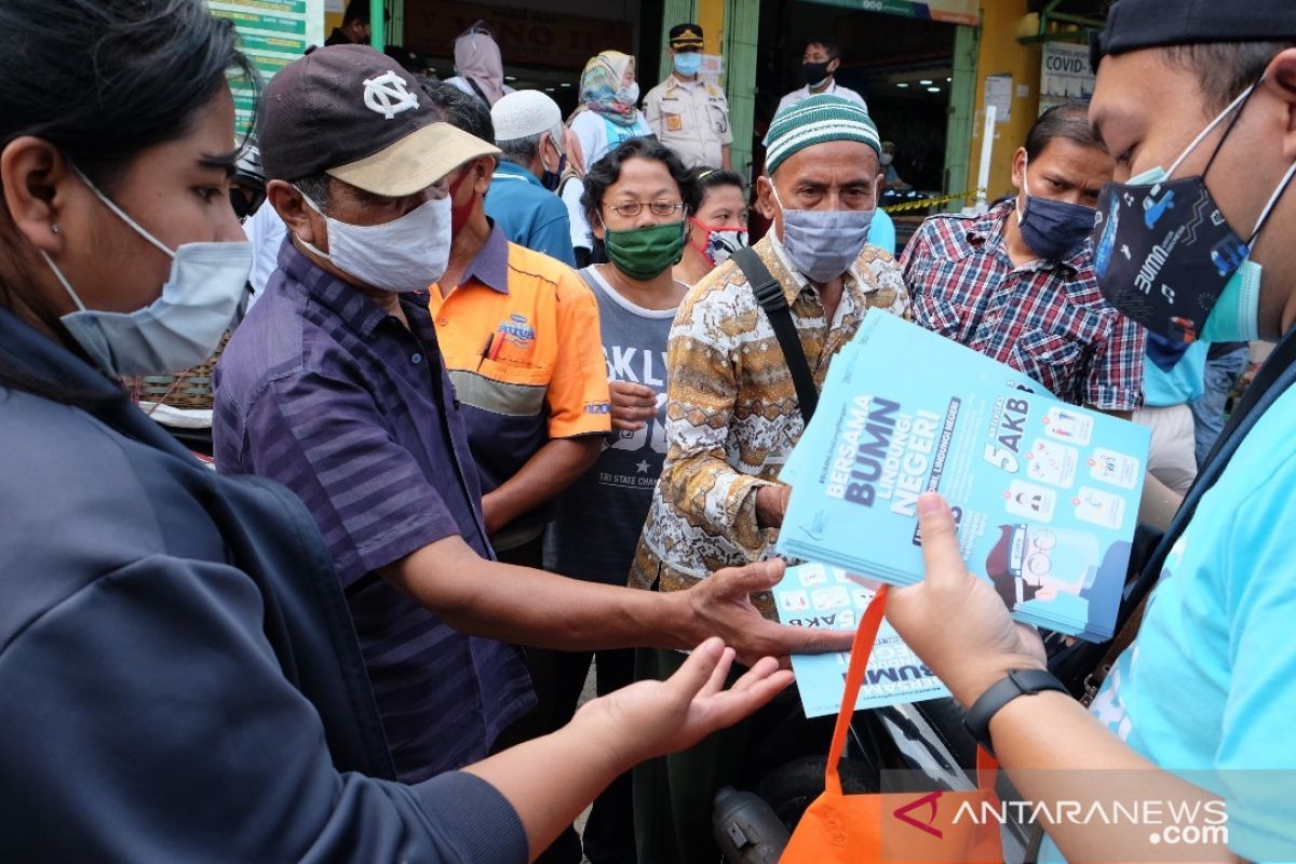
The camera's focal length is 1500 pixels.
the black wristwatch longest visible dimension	0.07 meters
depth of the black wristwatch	1.12 meters
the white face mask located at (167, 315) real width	0.17 meters
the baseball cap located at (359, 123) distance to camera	1.46 meters
